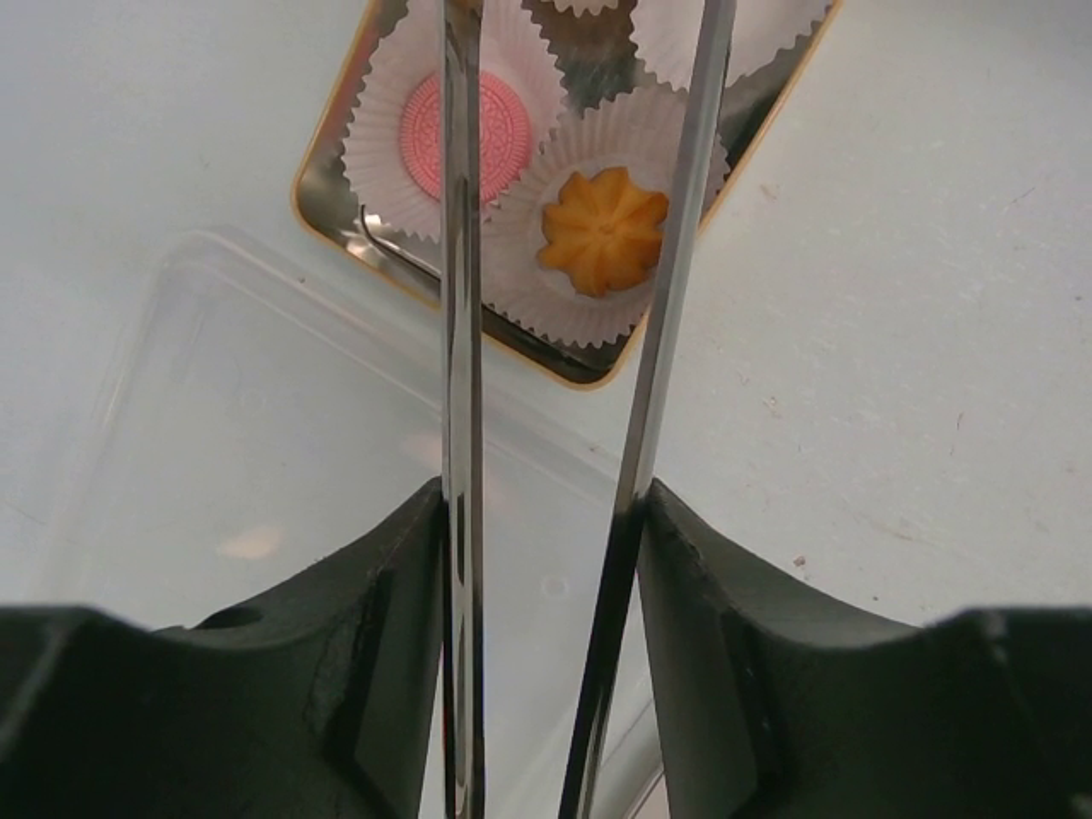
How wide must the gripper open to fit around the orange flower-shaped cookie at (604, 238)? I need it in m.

Looks like 0.039 metres.

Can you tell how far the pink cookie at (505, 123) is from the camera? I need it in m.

Looks like 0.219 metres.

